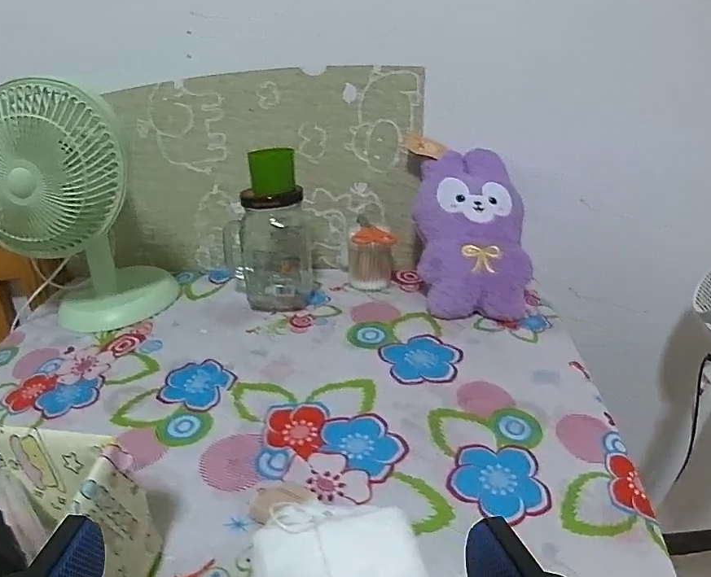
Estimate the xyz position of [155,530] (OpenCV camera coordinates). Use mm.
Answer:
(-136, 164, 295)

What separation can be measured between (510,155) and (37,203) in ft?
1.91

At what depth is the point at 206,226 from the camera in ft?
2.32

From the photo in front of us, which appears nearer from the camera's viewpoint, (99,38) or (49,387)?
(49,387)

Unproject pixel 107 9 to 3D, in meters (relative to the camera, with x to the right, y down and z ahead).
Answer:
(-0.322, -0.416, 0.569)

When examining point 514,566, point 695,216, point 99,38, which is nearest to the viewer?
point 514,566

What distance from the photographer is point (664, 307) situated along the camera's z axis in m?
0.72

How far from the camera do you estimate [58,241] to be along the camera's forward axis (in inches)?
19.30

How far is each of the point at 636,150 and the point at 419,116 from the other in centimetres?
32.0

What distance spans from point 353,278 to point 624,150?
438 mm

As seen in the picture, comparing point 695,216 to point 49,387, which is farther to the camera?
point 695,216

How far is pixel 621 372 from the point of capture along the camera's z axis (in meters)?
0.77

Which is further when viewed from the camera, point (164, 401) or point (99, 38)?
point (99, 38)

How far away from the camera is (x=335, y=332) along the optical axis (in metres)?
0.55

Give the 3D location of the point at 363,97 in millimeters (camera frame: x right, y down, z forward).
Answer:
(17, -254, 630)

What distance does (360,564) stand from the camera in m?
0.22

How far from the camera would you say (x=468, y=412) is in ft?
1.38

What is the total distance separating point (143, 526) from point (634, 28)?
0.80 m

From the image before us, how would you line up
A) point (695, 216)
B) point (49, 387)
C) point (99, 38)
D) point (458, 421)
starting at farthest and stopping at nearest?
point (695, 216) → point (99, 38) → point (49, 387) → point (458, 421)

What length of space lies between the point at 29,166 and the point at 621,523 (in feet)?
2.03

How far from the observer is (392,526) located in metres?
0.25

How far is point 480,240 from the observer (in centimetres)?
56.6

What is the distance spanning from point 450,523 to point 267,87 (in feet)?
1.84
